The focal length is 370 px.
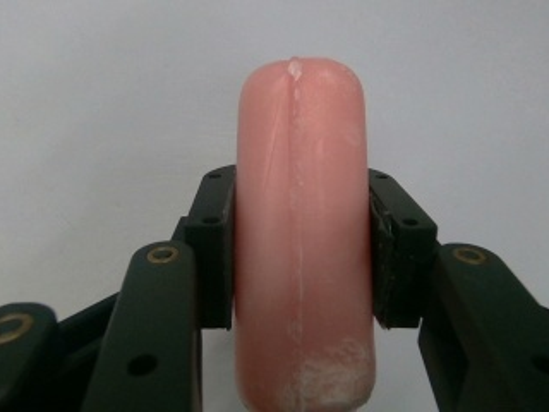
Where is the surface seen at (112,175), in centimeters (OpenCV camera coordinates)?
(-6.7, -1.2, 15.3)

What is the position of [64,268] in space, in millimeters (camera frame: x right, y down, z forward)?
(-81, 24, 142)

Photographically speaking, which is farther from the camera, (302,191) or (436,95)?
(436,95)

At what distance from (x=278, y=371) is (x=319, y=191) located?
35 millimetres

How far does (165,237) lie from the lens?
14.9 cm

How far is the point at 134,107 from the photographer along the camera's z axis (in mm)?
162

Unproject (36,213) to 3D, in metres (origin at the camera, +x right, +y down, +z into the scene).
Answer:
(-0.094, 0.003, 0.146)

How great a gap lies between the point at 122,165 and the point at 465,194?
0.15 metres

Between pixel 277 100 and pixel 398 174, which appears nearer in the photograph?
pixel 277 100

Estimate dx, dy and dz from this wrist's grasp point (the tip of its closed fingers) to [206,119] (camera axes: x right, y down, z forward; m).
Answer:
(-0.034, -0.034, 0.056)

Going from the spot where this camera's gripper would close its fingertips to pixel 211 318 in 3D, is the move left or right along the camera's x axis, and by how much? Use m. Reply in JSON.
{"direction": "left", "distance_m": 0.017}

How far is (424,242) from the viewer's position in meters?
0.07

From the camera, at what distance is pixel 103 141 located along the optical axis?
0.513 ft

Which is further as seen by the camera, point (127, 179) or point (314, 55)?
point (314, 55)

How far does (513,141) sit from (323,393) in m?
0.17

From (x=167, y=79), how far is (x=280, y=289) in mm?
129

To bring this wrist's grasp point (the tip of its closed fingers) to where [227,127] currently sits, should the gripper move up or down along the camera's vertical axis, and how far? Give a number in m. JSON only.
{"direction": "up", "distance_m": 0.030}

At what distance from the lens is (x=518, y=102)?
0.602 feet

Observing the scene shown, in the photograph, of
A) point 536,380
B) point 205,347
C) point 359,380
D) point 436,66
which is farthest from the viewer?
point 436,66

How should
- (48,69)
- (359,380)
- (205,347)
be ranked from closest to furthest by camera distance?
(359,380)
(205,347)
(48,69)

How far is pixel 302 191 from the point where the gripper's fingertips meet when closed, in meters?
0.04

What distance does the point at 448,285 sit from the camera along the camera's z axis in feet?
0.22

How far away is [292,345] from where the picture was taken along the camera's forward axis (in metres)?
0.07

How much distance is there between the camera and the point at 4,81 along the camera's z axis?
0.519 ft

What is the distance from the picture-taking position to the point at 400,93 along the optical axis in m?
0.18

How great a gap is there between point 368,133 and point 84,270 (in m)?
0.13

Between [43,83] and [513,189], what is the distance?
0.710 feet
